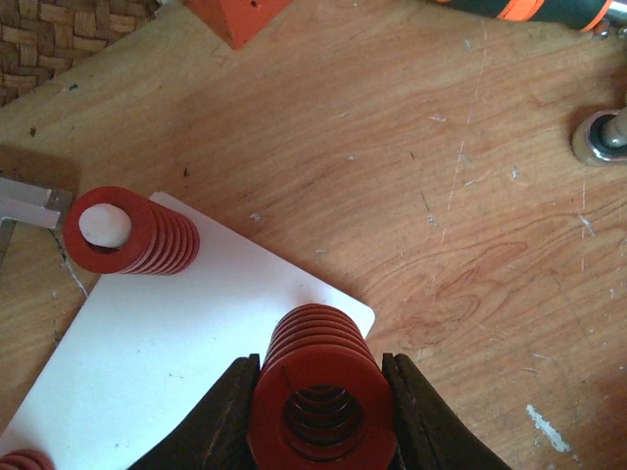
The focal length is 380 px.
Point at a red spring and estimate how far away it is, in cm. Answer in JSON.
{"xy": [320, 411], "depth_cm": 9.0}
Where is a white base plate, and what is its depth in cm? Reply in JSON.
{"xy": [149, 343], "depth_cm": 17.2}
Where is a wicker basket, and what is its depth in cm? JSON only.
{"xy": [46, 34], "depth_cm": 16.8}
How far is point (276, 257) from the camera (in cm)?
17.6
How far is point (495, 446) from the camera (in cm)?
18.1
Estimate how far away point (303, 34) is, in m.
0.207
